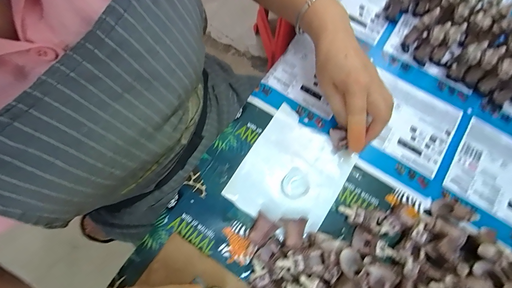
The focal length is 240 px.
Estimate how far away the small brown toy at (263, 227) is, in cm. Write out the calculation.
Endpoints: (269, 219), (251, 242)
True size ≈ 3.4 cm
Size in pixels = √((269 - 251)² + (242 - 219)²) = 29 px
Depth = focal length · true size / size in pixels = 240 · 3.4 / 29 = 28.1 cm
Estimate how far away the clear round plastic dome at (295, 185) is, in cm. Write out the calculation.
Endpoints: (295, 166), (295, 199)
True size ≈ 4.0 cm
Size in pixels = 199 - 166 = 33 px
Depth = focal length · true size / size in pixels = 240 · 4.0 / 33 = 29.1 cm
